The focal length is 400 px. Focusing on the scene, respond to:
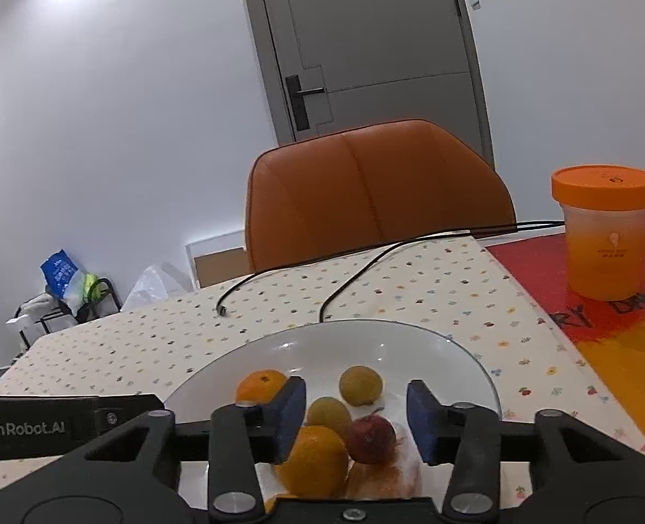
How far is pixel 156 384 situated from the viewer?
0.338m

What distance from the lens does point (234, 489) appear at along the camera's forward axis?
5.9cm

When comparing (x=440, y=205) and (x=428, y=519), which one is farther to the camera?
(x=440, y=205)

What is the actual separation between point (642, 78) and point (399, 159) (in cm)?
57.9

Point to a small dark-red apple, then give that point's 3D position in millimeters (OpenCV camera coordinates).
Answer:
[371, 439], at (22, 81, 171)

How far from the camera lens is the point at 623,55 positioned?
61.5 cm

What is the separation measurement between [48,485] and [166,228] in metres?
1.815

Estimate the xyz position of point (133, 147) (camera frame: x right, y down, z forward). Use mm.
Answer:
(-846, -519, 1607)

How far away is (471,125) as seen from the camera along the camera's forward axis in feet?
5.088

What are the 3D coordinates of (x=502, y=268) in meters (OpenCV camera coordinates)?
(0.181, 0.005, 0.378)

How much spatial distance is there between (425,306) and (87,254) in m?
1.899

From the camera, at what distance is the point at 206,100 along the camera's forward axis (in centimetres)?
154.8

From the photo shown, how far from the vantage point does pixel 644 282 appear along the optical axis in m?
0.291

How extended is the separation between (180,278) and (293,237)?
132.6 centimetres

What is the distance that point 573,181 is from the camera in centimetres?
27.9

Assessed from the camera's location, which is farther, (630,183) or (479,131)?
(479,131)

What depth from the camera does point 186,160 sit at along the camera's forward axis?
163.2cm

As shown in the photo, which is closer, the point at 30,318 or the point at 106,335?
the point at 106,335

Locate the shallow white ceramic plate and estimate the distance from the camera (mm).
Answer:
[451,361], 222 mm
